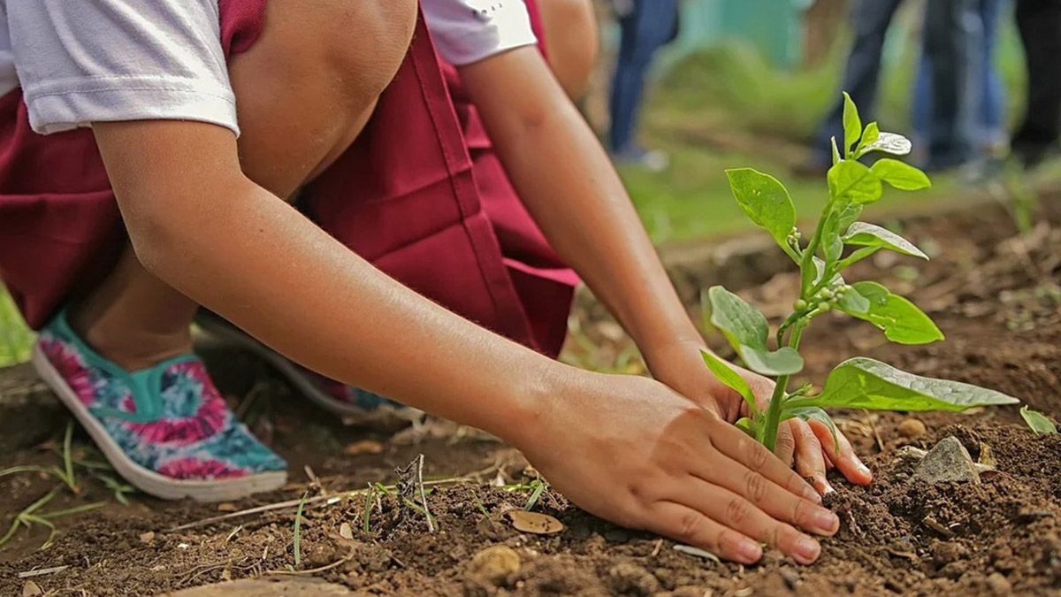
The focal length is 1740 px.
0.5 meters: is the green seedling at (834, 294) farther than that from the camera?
yes

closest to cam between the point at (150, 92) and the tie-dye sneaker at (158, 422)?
the point at (150, 92)

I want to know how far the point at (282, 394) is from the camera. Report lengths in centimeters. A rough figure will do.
133 centimeters

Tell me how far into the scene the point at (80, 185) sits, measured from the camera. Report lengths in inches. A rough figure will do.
43 inches

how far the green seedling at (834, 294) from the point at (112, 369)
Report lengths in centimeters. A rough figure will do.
54 centimeters

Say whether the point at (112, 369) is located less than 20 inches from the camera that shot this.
no

